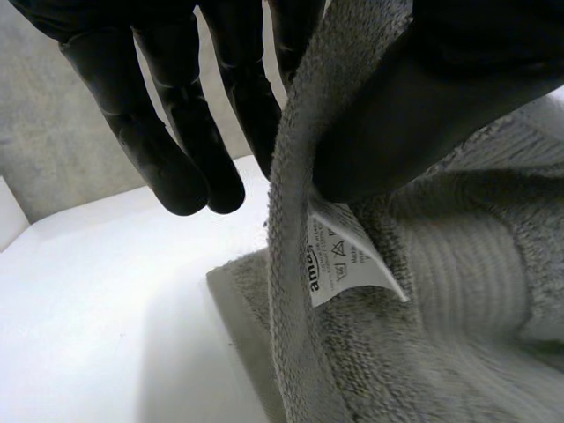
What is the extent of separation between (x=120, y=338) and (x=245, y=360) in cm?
10.2

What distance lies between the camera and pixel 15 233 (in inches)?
21.54

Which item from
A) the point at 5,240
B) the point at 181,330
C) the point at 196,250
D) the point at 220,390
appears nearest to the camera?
the point at 220,390

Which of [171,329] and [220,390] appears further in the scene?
[171,329]

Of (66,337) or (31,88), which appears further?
(31,88)

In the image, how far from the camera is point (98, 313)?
281 mm

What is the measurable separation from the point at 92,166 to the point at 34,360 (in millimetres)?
448

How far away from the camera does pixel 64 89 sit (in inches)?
22.24

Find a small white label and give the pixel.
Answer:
(339, 259)

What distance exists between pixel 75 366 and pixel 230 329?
0.107 metres

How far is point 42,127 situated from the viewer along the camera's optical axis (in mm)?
574

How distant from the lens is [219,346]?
0.220 m

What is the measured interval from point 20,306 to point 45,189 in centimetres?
35.8

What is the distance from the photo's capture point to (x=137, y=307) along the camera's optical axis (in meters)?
0.277

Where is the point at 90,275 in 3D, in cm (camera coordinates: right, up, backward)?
(-19.4, -6.2, -34.6)

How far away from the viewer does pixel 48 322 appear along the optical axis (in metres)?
0.285

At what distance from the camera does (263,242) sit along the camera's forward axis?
0.329m

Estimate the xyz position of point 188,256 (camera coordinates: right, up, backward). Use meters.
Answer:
(-0.092, -0.041, -0.337)
